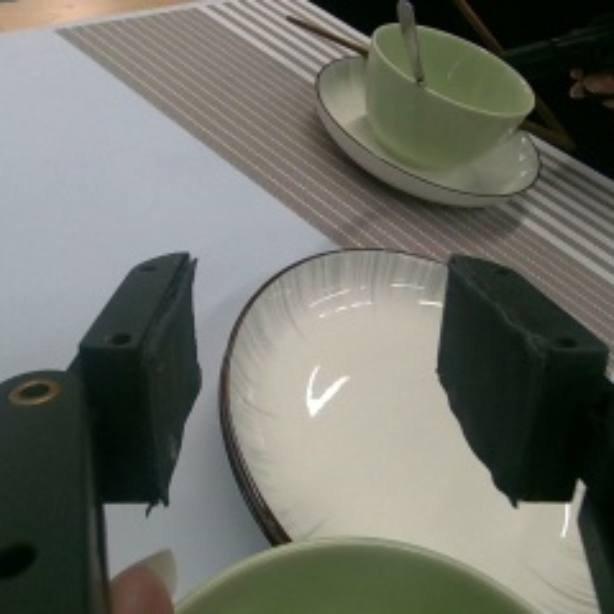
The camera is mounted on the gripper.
Told to pick the object farther right in the photo, which should the robot choose: the chopstick @ [333, 39] or the green cup @ [441, 121]?

The green cup.

If you packed items into a bag while scanning the picture left to right, would the green cup @ [441, 121] go in after the chopstick @ [333, 39]?

Yes.

From the middle of the image, which direction, left or right, should a sideways sweep go so that it meets the white saucer @ [489, 185] on its way to the border?

Right.

